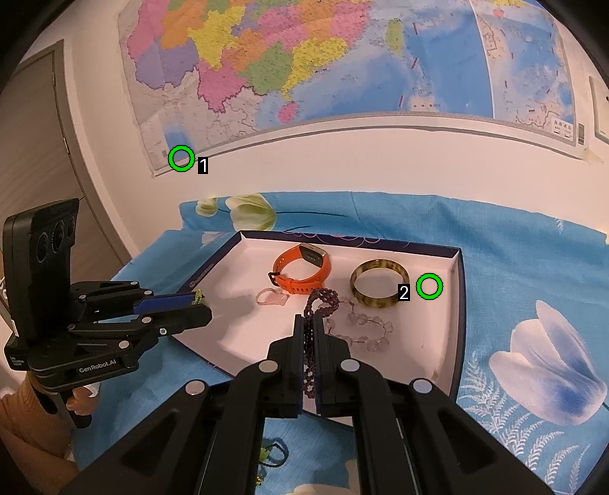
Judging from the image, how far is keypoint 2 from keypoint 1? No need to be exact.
562 mm
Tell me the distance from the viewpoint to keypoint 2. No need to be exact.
213 mm
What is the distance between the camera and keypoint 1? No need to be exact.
460 mm
